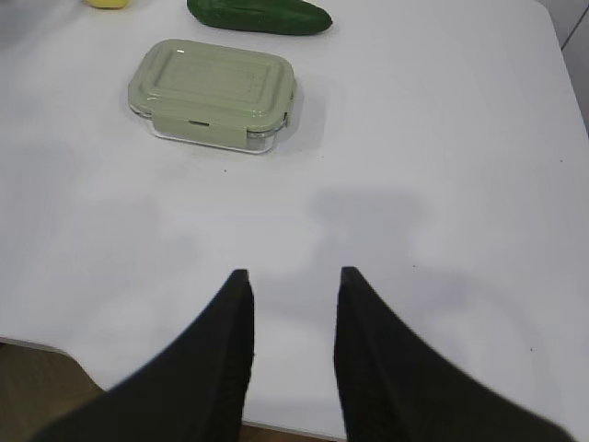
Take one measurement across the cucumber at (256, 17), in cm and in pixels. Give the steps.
Actual size: about 16.3 cm
Endpoints: (195, 17), (329, 17)
Apparent size = 329 - 195 = 134 px
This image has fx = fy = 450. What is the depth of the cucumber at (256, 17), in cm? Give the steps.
Depth = focal length * actual size / apparent size = 450 * 16.3 / 134 = 54.7 cm
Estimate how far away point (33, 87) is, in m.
0.480
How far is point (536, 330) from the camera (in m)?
0.361
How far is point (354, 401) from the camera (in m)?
0.096
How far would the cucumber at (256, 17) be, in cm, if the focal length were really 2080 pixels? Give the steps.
Depth = focal length * actual size / apparent size = 2080 * 16.3 / 134 = 253.0 cm
